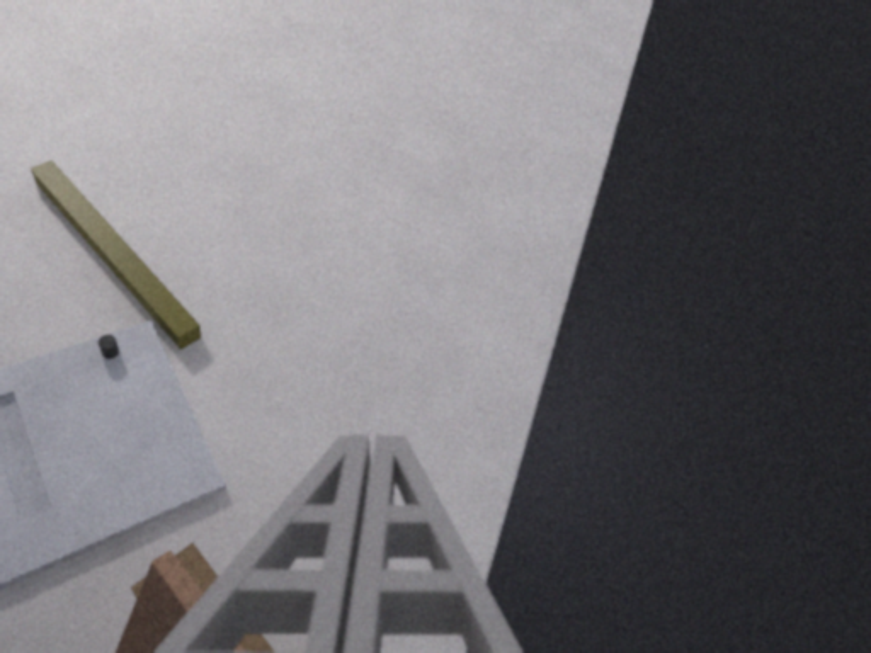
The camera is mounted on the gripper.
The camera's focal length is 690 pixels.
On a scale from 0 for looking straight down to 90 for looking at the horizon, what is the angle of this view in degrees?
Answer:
36 degrees.
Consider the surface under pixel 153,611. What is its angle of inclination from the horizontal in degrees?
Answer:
69 degrees.
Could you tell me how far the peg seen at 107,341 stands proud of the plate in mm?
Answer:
15 millimeters.
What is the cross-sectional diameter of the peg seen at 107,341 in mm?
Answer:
13 millimeters.
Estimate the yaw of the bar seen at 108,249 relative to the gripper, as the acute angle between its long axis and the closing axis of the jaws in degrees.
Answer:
45 degrees.
